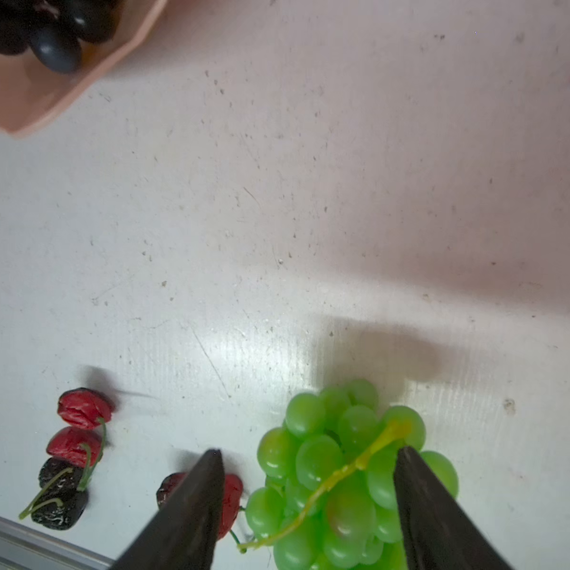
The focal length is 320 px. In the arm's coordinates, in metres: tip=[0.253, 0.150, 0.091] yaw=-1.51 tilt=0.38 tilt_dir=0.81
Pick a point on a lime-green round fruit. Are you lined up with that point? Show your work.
Lime-green round fruit: pixel (304, 420)
Spot straight below the gripper: (346, 354)
Error right in the picture ≈ -0.011 m
Error up in the picture ≈ -0.010 m
Picture right, in the arm's axes = (cos(yaw), sin(yaw)) = (cos(-1.51), sin(-1.51)) = (0.061, -0.998)
Picture up, in the arm's axes = (-sin(yaw), cos(yaw)) = (0.998, 0.061)
Move = error right × picture right + error up × picture up = -0.011 × (0.061, -0.998) + (-0.010) × (0.998, 0.061) = (-0.011, 0.010) m
Target = tip + move = (0.253, 0.150) + (-0.011, 0.010) = (0.242, 0.160) m
Length of the move = √((-0.011)² + 0.010²) = 0.015 m
Lined up (within 0.02 m)? 0.015 < 0.02, so yes
